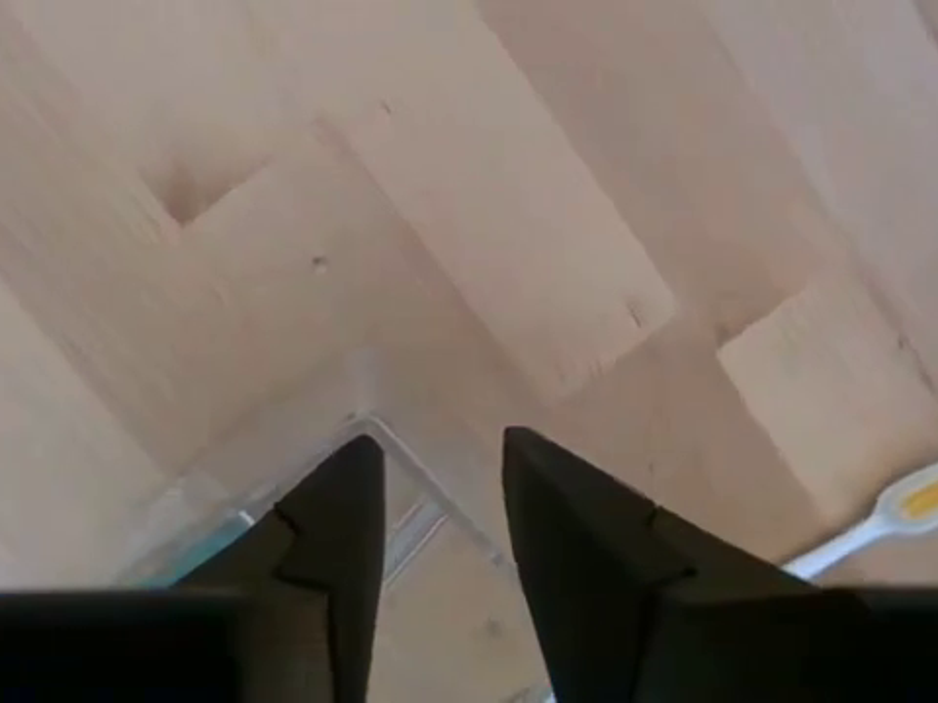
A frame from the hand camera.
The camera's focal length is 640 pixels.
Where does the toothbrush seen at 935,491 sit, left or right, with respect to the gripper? Right
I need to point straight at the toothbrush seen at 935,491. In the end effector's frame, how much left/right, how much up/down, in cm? 14.7 cm to the right, 4.7 cm down
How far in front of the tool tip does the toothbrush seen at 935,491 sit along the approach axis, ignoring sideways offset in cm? Around 6.1 cm
